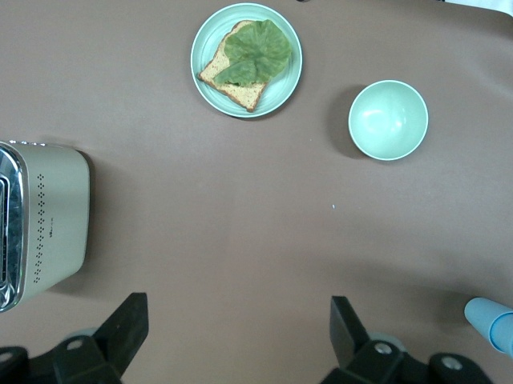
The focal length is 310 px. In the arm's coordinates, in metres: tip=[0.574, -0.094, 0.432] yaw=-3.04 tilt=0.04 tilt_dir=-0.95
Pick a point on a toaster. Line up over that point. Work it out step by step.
Toaster: at (43, 176)
Spot straight below the gripper: (258, 215)
Offset right in the image ≈ -0.321 m
Offset up in the image ≈ 0.080 m
Image right, in the arm's axes = (cos(yaw), sin(yaw)) = (cos(-3.04), sin(-3.04)) = (-0.995, -0.101)
Image up, in the arm's axes = (-sin(yaw), cos(yaw)) = (0.101, -0.995)
Move = offset right · image right + offset up · image up = -0.321 · (-0.995, -0.101) + 0.080 · (0.101, -0.995) = (0.327, -0.047) m
Goal = tip + move = (0.574, -0.094) + (0.327, -0.047) = (0.901, -0.141) m
Distance to move = √(0.327² + (-0.047)²) = 0.330 m
Lined up before moving (within 0.02 m)? 0.330 ≥ 0.02, so no
